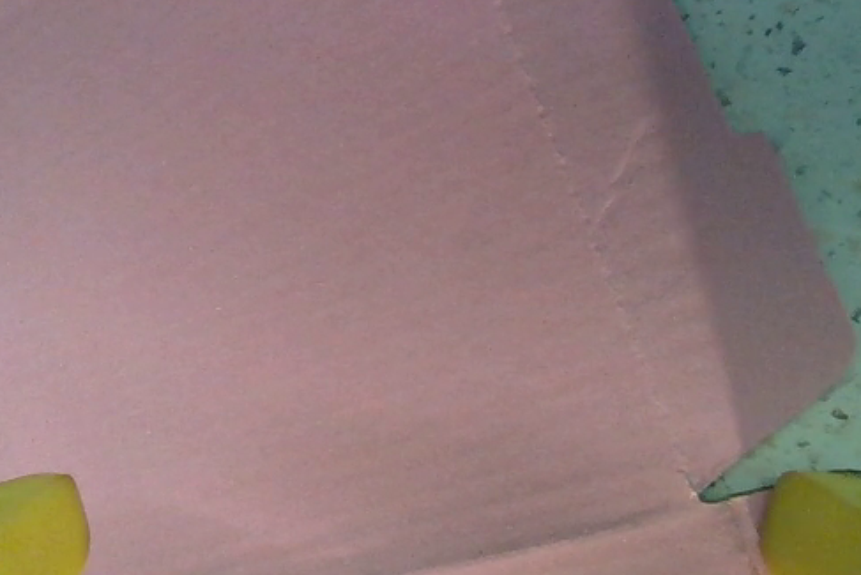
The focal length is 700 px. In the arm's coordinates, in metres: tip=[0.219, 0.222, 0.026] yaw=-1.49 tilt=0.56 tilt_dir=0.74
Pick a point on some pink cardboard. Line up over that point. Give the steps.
Pink cardboard: at (317, 209)
Where the gripper would land: (465, 469)
Gap right in the image ≈ -0.025 m
Gap up in the image ≈ 0.041 m
Image right, in the arm's axes = (cos(yaw), sin(yaw)) = (cos(-1.49), sin(-1.49)) = (0.081, -0.997)
Image up, in the arm's axes = (-sin(yaw), cos(yaw)) = (0.997, 0.081)
Move = gap right × image right + gap up × image up = -0.025 × (0.081, -0.997) + 0.041 × (0.997, 0.081) = (0.039, 0.028) m
Goal = tip + move = (0.219, 0.222) + (0.039, 0.028) = (0.258, 0.250) m
Length of the move = √(0.039² + 0.028²) = 0.048 m
Already lined up (within 0.02 m)? 0.048 ≥ 0.02, so no
